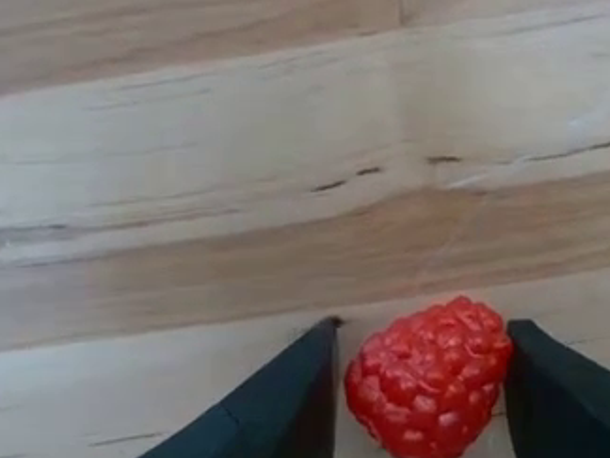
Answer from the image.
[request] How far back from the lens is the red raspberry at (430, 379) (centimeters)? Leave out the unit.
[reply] 9.2
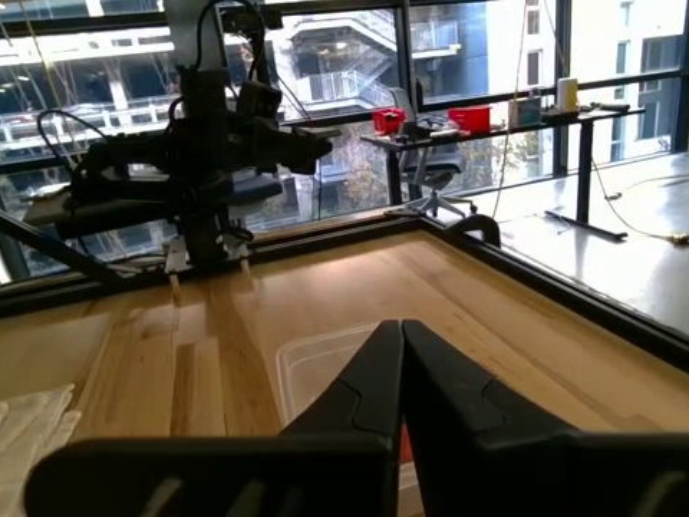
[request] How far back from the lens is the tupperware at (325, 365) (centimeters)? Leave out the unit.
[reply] 44.7
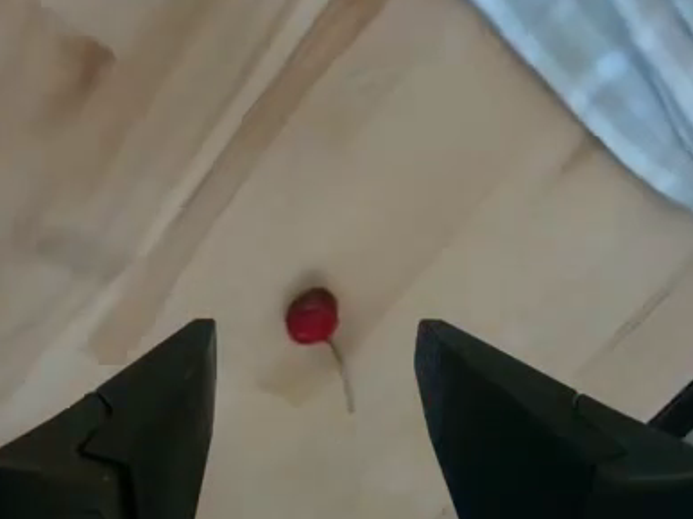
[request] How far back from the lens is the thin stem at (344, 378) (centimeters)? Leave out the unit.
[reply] 25.0
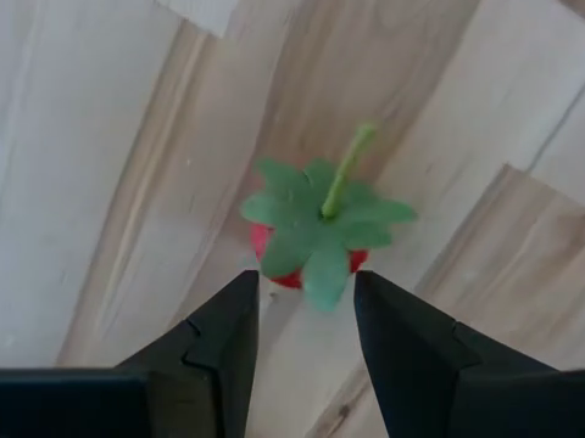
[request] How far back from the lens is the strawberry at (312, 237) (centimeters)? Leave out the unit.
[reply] 10.9
